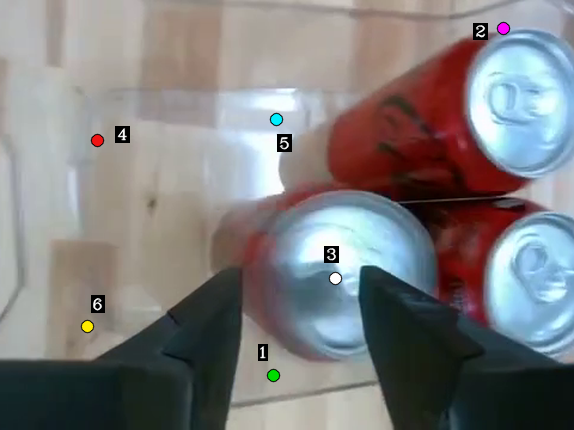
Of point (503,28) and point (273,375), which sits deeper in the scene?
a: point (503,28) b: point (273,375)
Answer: a
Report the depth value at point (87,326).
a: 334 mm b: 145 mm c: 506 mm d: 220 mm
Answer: d
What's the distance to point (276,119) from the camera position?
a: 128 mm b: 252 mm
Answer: b
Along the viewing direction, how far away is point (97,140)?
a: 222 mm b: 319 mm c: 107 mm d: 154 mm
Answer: a
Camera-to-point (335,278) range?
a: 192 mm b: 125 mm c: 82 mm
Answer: b
